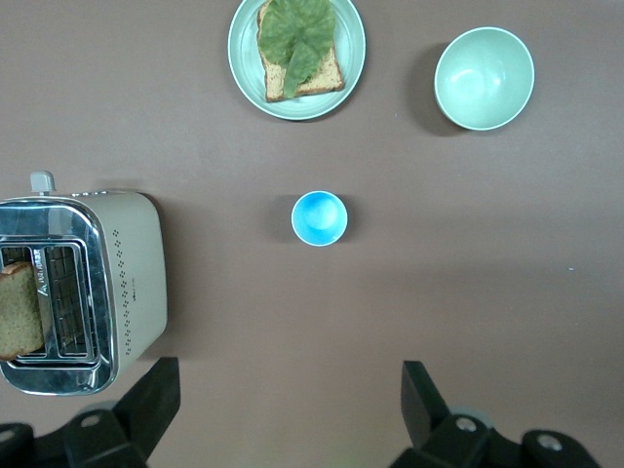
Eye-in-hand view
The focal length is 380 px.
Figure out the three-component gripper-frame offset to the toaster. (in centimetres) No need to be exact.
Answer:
left 25 cm / up 3 cm / forward 28 cm
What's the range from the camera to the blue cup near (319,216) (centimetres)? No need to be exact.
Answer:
59 cm
